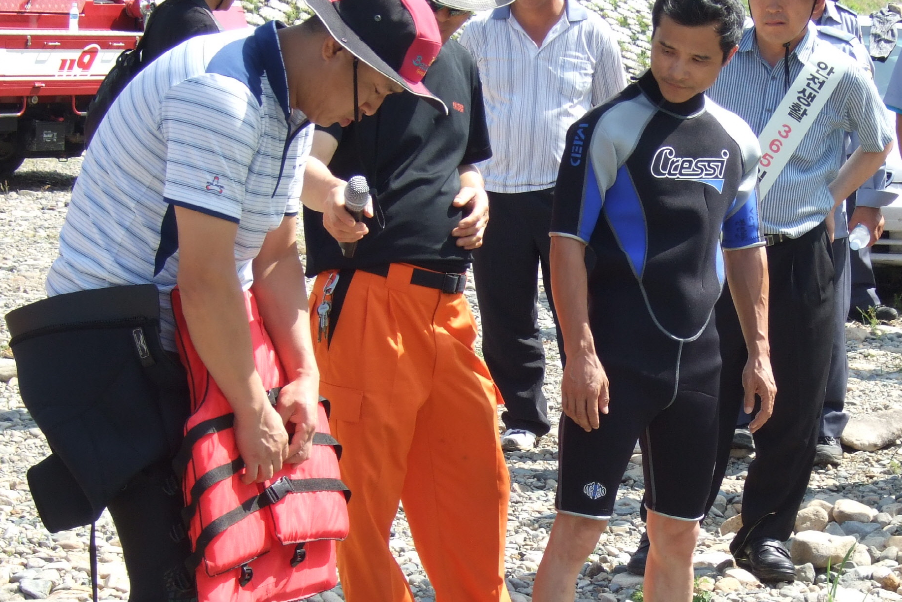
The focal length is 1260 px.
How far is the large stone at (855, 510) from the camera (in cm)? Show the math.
Edge pixels: (831, 512), (878, 511)
Physical size ≈ 19.9 cm
Apparent size = √((878 - 831)² + (512 - 511)²) = 47 px
Depth = focal length × physical size / apparent size = 1260 × 19.9 / 47 = 533.5 cm
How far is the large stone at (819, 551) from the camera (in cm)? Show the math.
Edge pixels: (791, 538), (853, 548)
Physical size ≈ 24.3 cm
Apparent size = √((853 - 791)² + (548 - 538)²) = 63 px
Depth = focal length × physical size / apparent size = 1260 × 24.3 / 63 = 486.0 cm
